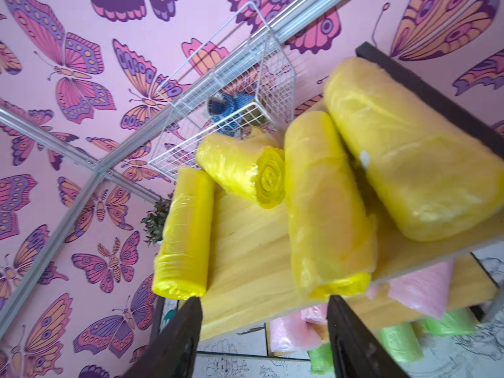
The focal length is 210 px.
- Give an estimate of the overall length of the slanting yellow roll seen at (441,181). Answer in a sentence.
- Lengthwise, the slanting yellow roll seen at (441,181) comes in at around 0.131m.
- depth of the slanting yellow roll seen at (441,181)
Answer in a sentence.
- From the lens, the slanting yellow roll seen at (441,181) is about 0.102m away.
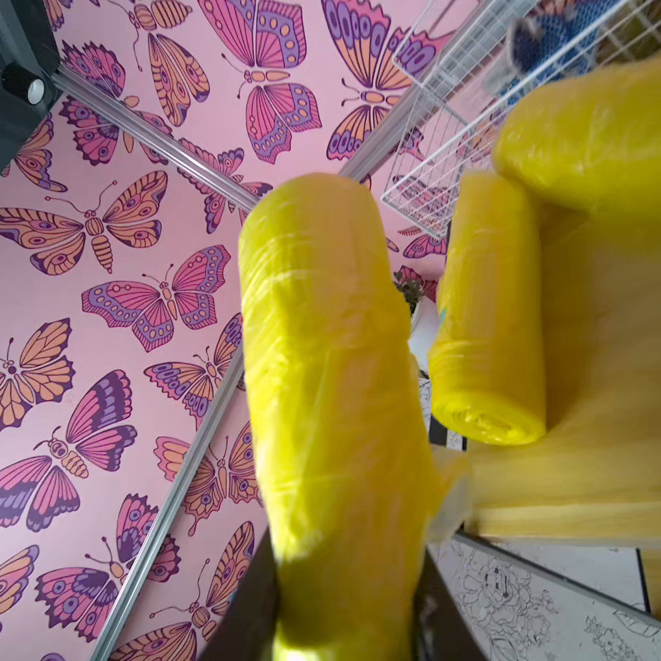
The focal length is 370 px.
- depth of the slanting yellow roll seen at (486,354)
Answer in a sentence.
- From the lens, the slanting yellow roll seen at (486,354) is about 0.165m away.
